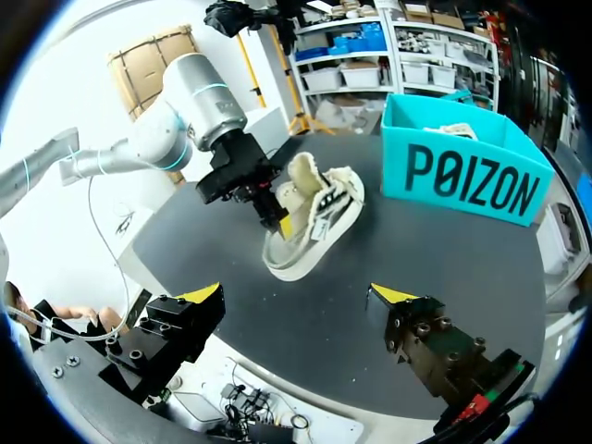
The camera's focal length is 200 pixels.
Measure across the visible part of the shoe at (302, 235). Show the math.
Physical span ~ 20.5 cm
Edge pixels: (283, 279), (333, 169)
Span in pixels = sqrt((333 - 283)**2 + (279 - 169)**2) = 121 px
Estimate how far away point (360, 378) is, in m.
0.179
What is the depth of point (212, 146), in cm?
26.5
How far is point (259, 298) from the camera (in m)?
0.302
